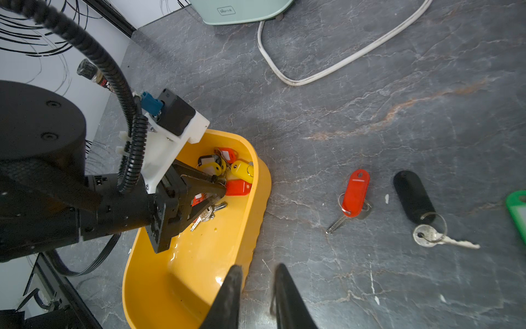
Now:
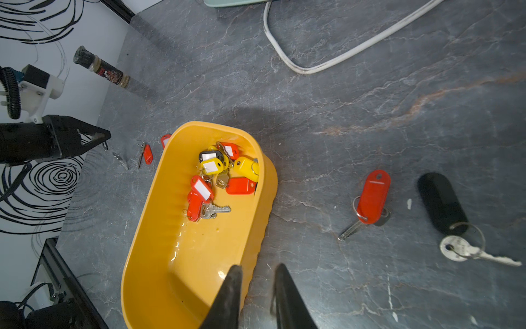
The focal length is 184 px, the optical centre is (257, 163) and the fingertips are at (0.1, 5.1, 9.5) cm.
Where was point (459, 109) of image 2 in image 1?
[425, 116]
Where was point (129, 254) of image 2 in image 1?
[130, 257]
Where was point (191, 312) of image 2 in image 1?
[190, 311]
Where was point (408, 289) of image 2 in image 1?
[388, 275]
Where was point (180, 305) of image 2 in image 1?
[179, 304]
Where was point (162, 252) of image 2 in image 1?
[161, 254]
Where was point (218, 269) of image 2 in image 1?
[215, 266]
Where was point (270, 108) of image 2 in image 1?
[264, 116]
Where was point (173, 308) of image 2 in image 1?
[172, 306]
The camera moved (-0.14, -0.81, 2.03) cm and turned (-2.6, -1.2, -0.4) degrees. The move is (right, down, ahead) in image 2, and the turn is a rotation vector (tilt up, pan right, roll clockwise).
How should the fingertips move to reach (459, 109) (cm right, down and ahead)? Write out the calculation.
Same point in image 1: (425, 116)
Lens distortion: small
With the camera's turn undone = (425, 116) rotated by (2.6, 1.2, 0.4) degrees = (435, 107)
Parallax in x = 435 - 459 = -24 px
Pixels from centre = 435 - 257 = 178 px
Depth = (focal length * move right - pixels from centre * move ahead) / parallax = (184 * (-0.14) - 178 * 2.03) / (-24) = (-25.76 - 361.34) / (-24) = -387.1 / (-24) = 16.1 cm
Right of the camera: about 17.7 cm
Down from the camera: about -4.4 cm
Offset = (right, down, depth) - fingertips = (17.7, -4.4, 16.1) - (0.1, 5.1, 9.5) = (17.6, -9.5, 6.6) cm
Is that point where the fingertips would close? no
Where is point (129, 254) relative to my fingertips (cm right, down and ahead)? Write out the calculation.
Same point in image 1: (130, 257)
Lens distortion: small
With the camera's turn undone = (130, 257) rotated by (2.6, 1.2, 0.4) degrees = (138, 245)
Parallax in x = 138 - 129 = 9 px, too small to triangulate
Estimated depth: about 24.1 cm
Right of the camera: about -16.7 cm
Down from the camera: about 11.1 cm
Offset = (right, down, depth) - fingertips = (-16.7, 11.1, 24.1) - (0.1, 5.1, 9.5) = (-16.8, 6.0, 14.6) cm
Is that point where the fingertips would close? no
